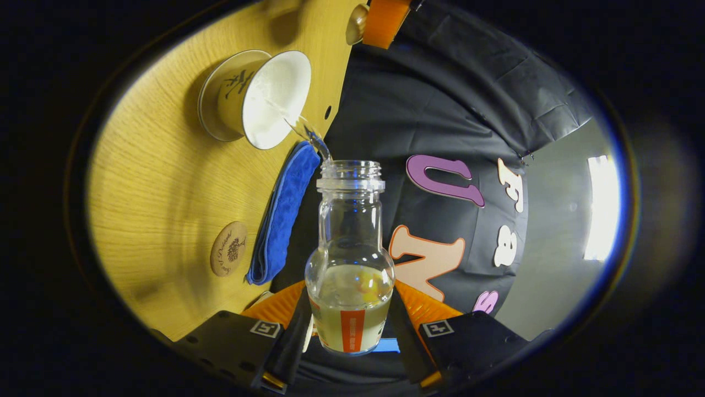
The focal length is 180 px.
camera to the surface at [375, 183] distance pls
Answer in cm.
approximately 9.2 centimeters

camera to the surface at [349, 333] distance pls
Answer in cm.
approximately 8.2 centimeters

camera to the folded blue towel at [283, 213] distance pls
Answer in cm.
approximately 40.1 centimeters

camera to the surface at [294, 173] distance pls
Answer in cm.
approximately 39.3 centimeters

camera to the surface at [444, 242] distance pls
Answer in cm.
approximately 58.3 centimeters

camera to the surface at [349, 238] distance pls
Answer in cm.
approximately 9.4 centimeters

